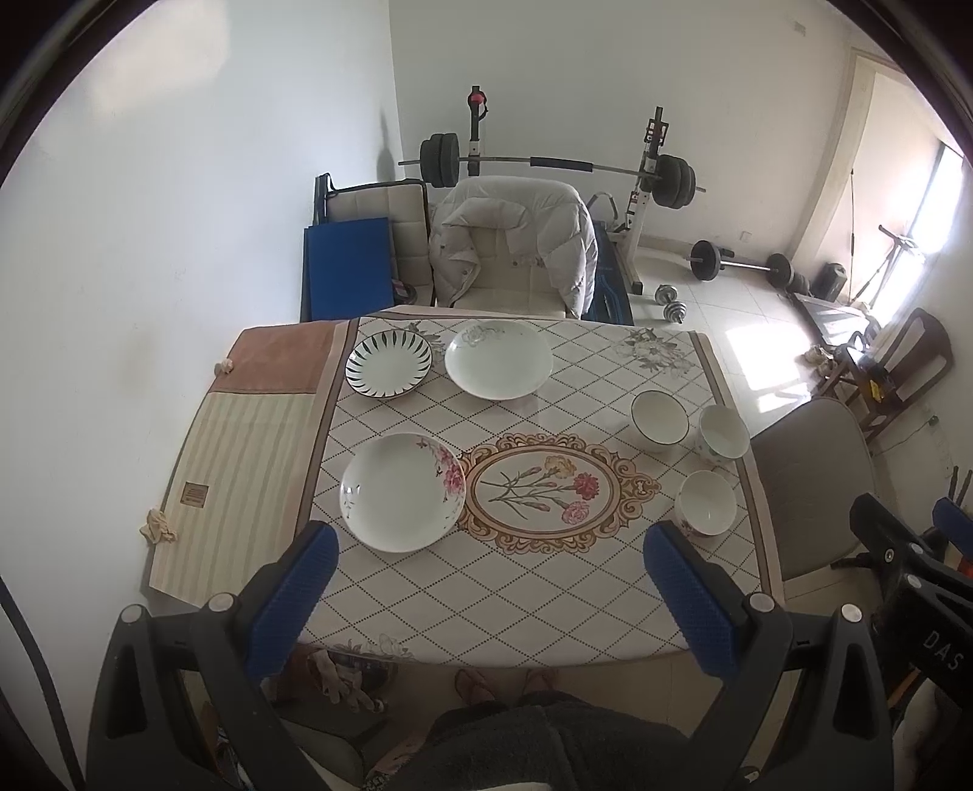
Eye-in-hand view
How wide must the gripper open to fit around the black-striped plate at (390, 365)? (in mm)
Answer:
180
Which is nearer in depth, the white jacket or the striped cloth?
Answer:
striped cloth
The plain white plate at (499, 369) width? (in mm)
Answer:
213
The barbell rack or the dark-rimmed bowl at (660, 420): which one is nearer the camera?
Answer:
dark-rimmed bowl
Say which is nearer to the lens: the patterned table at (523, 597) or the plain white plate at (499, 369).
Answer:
patterned table
